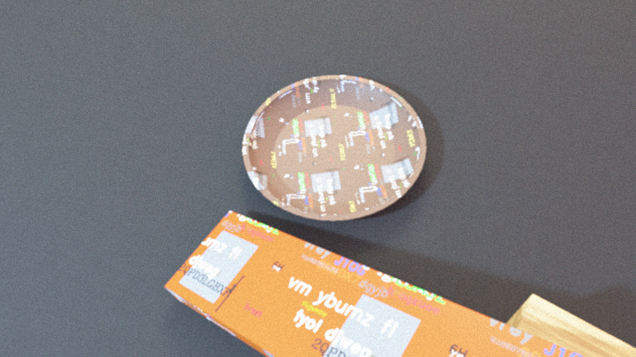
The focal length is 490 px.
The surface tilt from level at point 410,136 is 38°.
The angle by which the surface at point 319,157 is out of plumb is 90°.
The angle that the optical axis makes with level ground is 56°.
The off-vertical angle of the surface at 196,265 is 70°.
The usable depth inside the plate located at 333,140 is 0.013 m.
